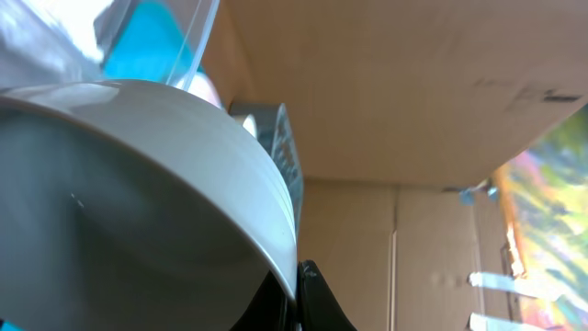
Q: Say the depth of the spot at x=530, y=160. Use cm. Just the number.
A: 112.0
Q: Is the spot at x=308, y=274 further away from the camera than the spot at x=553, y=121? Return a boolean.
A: False
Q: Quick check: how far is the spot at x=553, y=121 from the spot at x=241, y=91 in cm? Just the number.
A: 76.8
